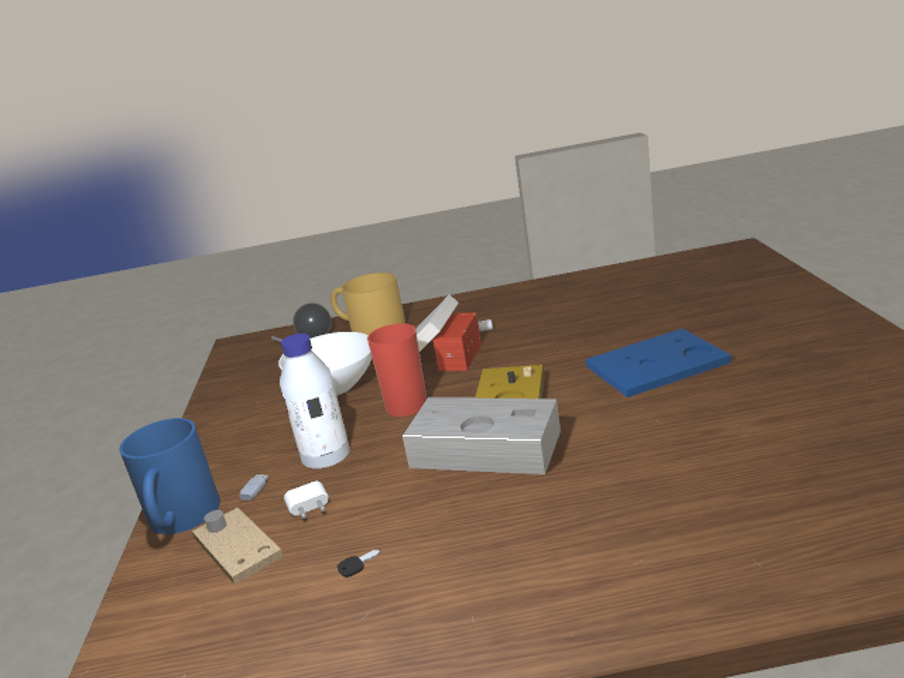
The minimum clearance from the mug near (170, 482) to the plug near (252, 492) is 1in.
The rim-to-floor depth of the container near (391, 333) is 4in.
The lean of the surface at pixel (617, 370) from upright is 89°.
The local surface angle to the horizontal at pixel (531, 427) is 0°.
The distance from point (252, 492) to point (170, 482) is 3in.
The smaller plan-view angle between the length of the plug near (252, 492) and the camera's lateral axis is 73°.
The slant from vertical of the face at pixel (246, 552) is 88°.
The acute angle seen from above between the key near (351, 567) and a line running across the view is 33°.
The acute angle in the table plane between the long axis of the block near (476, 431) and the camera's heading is 68°.
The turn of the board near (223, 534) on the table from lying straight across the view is 52°.
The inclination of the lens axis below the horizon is 24°.
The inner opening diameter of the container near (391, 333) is 2in.
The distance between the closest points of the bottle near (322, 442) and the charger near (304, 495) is 2in.
